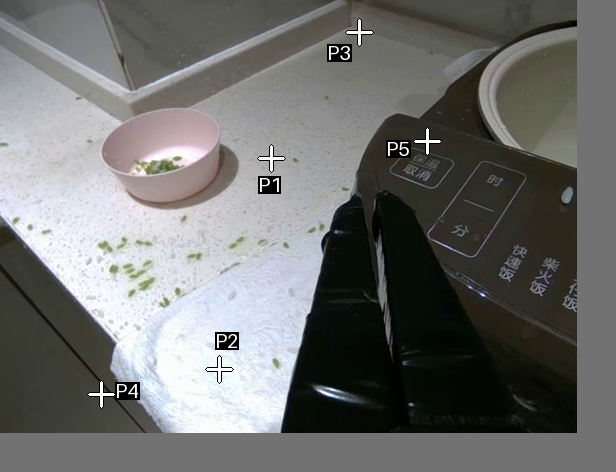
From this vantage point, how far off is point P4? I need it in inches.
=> Around 31.3 inches.
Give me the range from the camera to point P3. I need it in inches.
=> Around 29.0 inches.
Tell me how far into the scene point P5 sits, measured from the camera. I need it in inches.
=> Around 7.6 inches.
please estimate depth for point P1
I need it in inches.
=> Around 20.3 inches.
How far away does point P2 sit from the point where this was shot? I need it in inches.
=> Around 12.9 inches.
